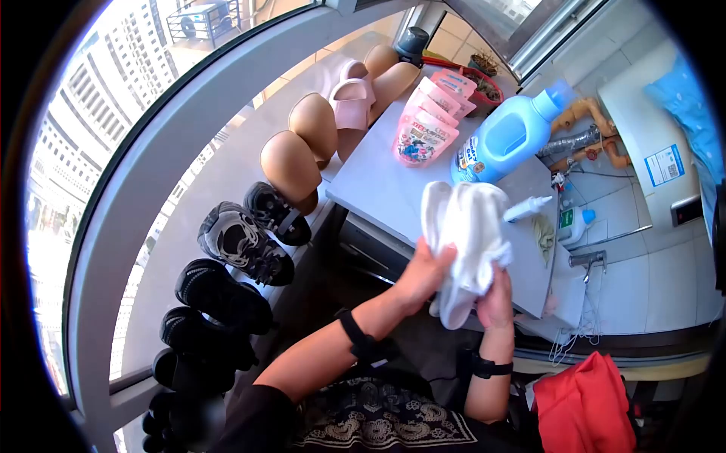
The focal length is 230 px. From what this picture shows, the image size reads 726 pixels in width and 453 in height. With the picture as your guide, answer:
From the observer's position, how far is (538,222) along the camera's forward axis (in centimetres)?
61.1

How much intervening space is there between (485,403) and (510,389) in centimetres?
6.0

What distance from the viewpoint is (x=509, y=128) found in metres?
0.362

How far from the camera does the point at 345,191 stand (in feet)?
1.611

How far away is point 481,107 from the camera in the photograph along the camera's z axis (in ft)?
1.880

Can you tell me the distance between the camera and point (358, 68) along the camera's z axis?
505 mm

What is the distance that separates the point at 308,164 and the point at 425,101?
0.279 m

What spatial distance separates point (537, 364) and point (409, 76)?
137.8cm

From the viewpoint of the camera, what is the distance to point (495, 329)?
327 millimetres

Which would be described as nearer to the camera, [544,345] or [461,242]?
[461,242]

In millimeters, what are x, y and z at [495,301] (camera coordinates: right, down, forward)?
(191, 102, 324)

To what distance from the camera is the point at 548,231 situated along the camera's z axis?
592 millimetres

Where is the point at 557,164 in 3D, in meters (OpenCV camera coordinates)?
(0.771, -0.311, 0.722)

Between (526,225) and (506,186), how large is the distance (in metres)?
0.480

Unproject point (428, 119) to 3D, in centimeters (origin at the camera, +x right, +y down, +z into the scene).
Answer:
(10.2, -22.9, 40.1)

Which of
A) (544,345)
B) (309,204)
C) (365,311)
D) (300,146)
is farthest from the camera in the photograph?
(544,345)

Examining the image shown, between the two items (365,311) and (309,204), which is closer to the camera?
(365,311)

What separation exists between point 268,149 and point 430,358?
4.574 feet

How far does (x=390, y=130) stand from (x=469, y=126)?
28.6 centimetres

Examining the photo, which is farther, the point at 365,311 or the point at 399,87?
the point at 399,87

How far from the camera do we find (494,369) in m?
0.310

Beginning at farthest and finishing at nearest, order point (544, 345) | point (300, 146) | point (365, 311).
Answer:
point (544, 345)
point (300, 146)
point (365, 311)

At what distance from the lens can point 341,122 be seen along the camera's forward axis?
0.532m
